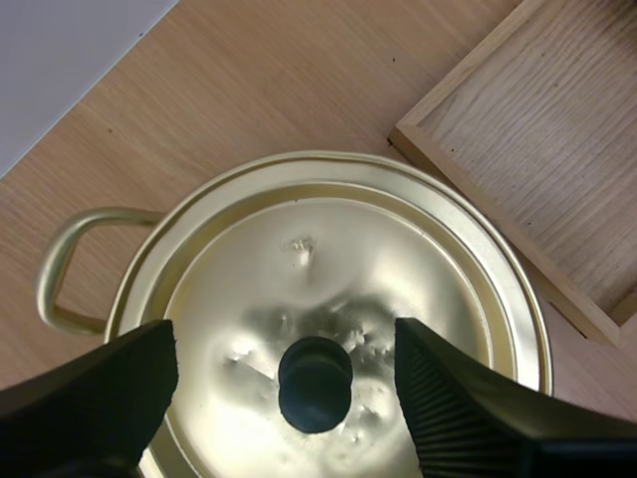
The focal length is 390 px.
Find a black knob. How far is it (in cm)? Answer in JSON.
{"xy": [315, 384], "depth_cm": 12.2}
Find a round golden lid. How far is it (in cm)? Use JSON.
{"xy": [338, 270], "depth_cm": 15.2}
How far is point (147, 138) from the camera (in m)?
0.232
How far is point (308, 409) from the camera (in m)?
0.121
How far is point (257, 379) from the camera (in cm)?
15.1
